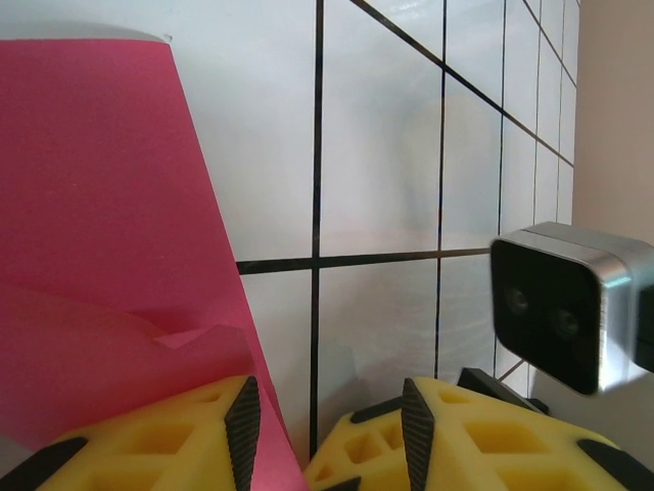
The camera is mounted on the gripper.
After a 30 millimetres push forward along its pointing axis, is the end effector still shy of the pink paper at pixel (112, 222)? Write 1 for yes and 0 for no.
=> 0
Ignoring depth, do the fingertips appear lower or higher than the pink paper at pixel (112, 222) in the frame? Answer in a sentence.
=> The fingertips are lower in the frame.
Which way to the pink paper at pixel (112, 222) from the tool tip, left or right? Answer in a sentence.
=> Horizontally, the pink paper at pixel (112, 222) is offset from the gripper to the left.
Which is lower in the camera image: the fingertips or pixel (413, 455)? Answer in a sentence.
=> In the camera image, pixel (413, 455) appears lower than the fingertips.
